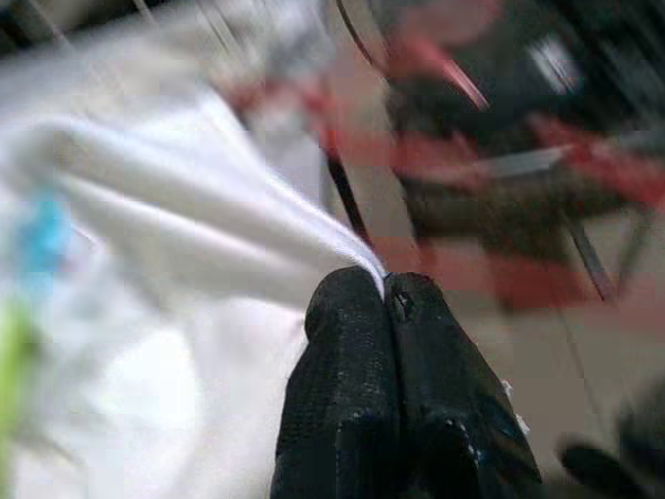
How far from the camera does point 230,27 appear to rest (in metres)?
0.35

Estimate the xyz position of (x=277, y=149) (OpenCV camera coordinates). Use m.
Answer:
(-0.046, -0.082, 0.375)

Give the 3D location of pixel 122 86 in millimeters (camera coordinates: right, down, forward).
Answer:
(-167, -129, 360)

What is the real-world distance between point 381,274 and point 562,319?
3.084 ft

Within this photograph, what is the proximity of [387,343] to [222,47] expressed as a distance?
0.35 meters

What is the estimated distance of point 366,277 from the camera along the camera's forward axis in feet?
0.29

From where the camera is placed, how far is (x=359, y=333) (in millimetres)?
69

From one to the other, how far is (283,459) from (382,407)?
0.01 meters

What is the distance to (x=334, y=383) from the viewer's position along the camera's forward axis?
61 mm

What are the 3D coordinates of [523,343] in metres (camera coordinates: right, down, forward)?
(0.387, 0.190, 0.903)

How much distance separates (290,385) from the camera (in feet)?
0.22

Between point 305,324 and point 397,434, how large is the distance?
0.03m

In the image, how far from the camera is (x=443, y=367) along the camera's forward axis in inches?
2.48

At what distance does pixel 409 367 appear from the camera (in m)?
0.07

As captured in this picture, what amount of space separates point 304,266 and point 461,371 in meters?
0.05

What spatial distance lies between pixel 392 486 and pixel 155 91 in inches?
14.46

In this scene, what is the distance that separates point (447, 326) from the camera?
7.1cm

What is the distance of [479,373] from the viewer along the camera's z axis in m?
0.06
